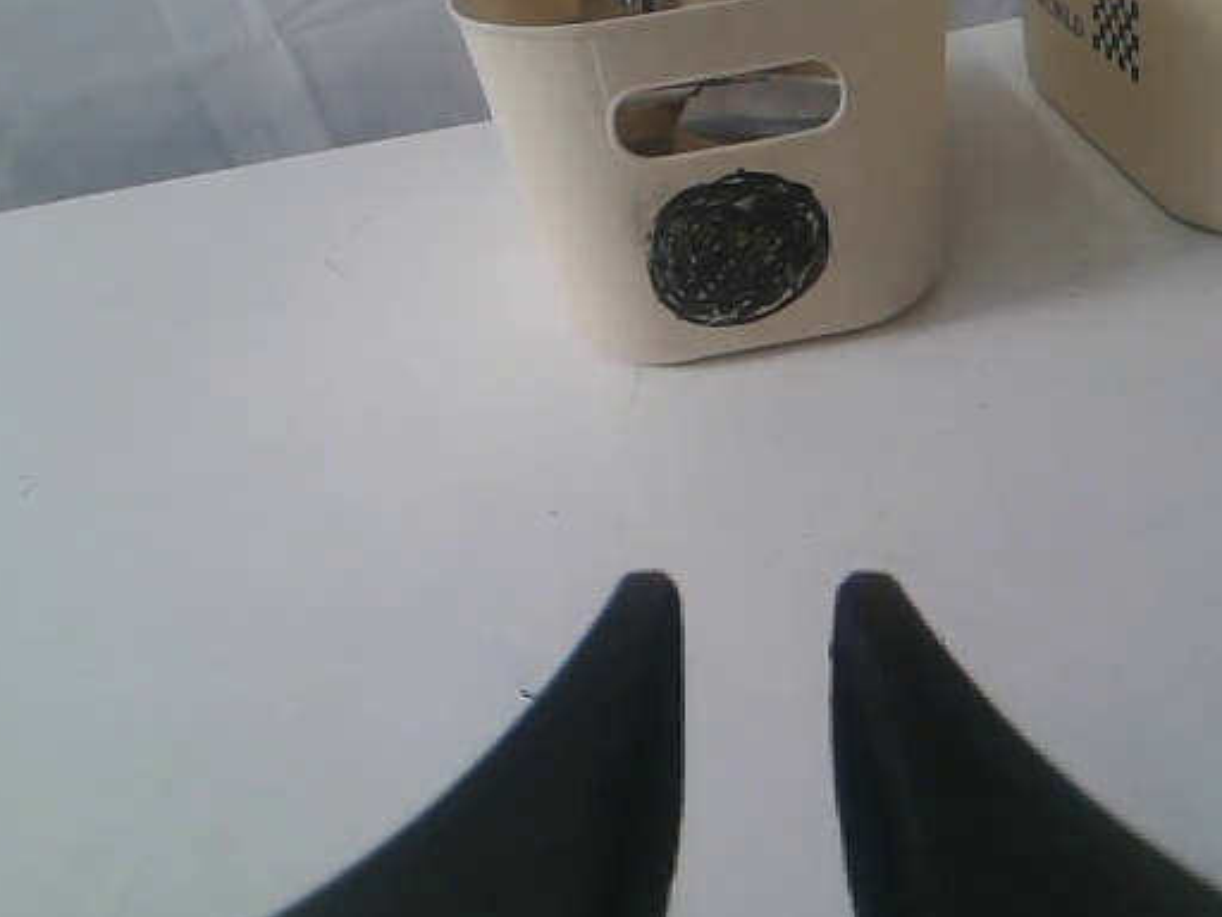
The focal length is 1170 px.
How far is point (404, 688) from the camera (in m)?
0.367
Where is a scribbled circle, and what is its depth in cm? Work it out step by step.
Location: (741, 239)
Endpoints: (653, 279), (826, 218)
Apparent span = sqrt((826 - 653)^2 + (279 - 218)^2) = 183 px
Actual span: about 7.2 cm
Depth = focal length * actual span / apparent span = 1170 * 7.2 / 183 = 46.0 cm
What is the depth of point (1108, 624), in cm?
34.8
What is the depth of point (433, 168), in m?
0.692
